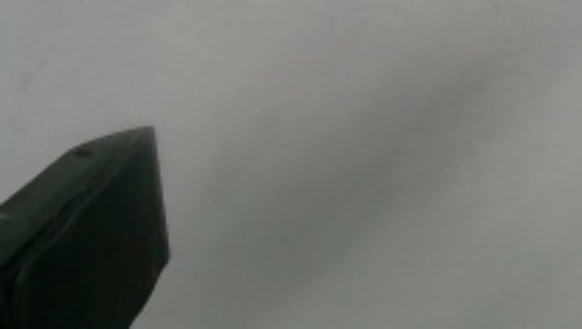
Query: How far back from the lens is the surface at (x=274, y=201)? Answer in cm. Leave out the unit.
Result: 16
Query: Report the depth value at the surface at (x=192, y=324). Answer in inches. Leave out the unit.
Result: 7
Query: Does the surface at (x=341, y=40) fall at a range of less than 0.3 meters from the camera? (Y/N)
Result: Y
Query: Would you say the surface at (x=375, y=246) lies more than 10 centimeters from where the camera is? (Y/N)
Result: Y
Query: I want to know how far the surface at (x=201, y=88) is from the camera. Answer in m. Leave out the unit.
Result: 0.15
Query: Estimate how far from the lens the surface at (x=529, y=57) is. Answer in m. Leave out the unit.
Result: 0.14
